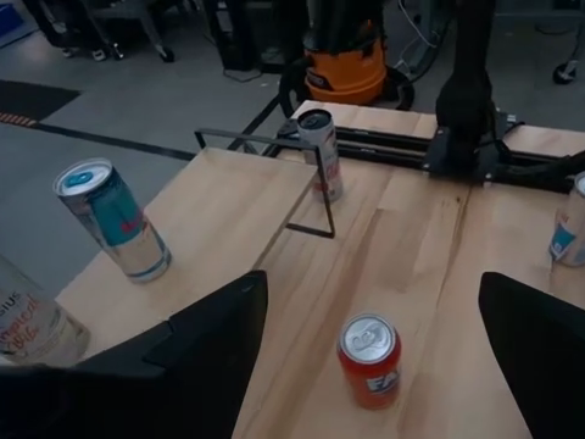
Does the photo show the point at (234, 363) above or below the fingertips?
below

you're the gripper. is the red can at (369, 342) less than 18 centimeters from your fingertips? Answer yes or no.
no

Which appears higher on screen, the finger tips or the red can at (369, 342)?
the finger tips

